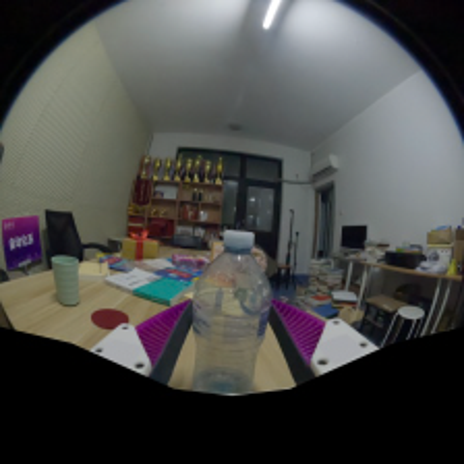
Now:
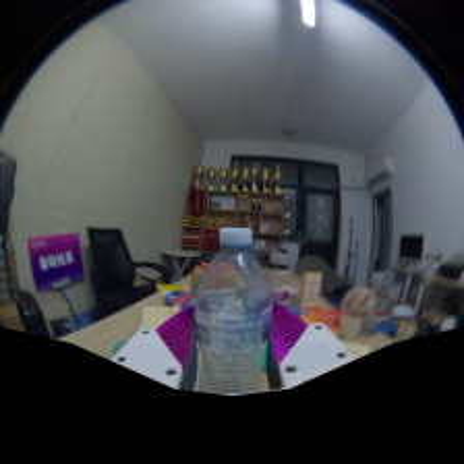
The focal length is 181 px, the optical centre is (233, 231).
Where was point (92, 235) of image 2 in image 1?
[48, 218]
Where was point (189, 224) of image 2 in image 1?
[133, 212]
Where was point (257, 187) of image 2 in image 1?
[199, 178]
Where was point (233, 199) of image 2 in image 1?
[175, 189]
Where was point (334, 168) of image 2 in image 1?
[278, 163]
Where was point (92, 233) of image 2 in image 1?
[49, 216]
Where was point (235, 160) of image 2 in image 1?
[180, 152]
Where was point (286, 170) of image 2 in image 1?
[229, 163]
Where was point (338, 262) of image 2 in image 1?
[279, 250]
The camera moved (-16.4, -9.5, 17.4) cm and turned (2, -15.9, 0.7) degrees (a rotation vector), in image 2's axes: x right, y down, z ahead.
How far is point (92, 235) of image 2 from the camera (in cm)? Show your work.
In image 1: (48, 218)
Lens distortion: too large to triangulate
Depth by eye: about 112.9 cm
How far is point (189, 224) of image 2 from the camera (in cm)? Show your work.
In image 1: (133, 212)
Lens distortion: too large to triangulate
Depth by eye: about 347.0 cm
